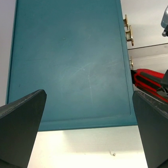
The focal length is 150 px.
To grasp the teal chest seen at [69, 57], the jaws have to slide left.
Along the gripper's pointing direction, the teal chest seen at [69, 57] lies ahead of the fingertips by 12.1 centimeters.
